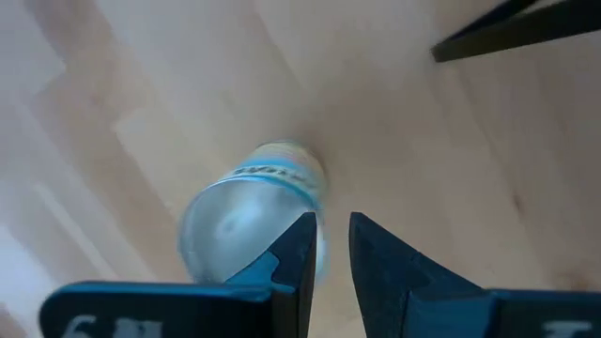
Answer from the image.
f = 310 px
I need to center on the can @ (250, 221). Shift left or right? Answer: left
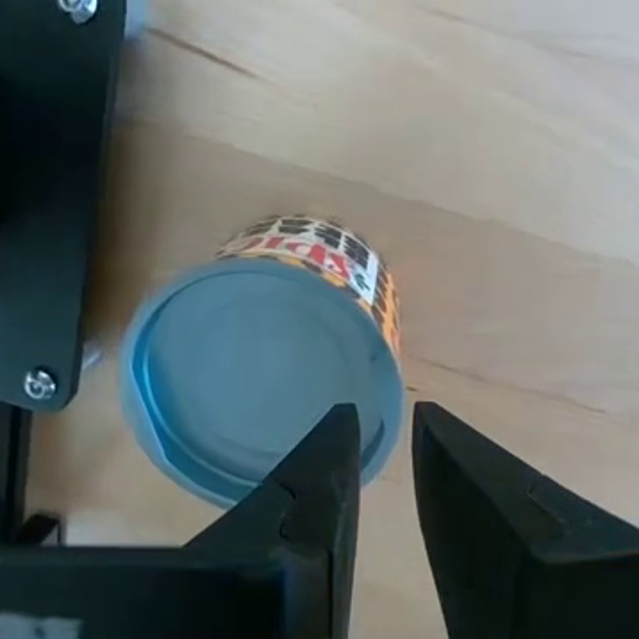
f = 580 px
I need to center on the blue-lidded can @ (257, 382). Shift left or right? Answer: left
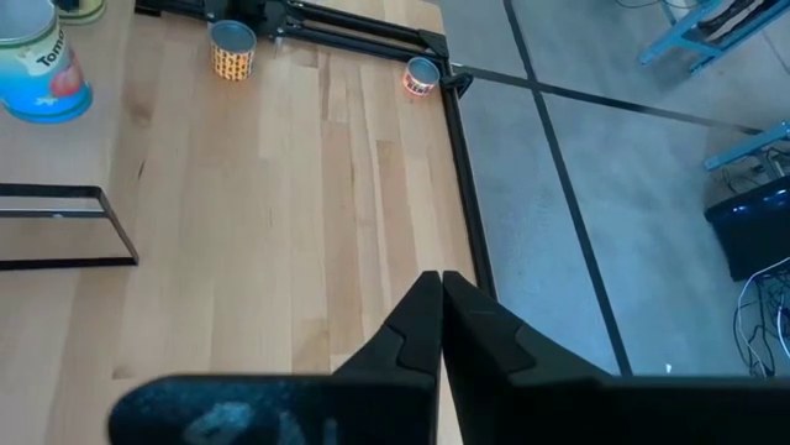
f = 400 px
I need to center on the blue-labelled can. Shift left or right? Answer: left
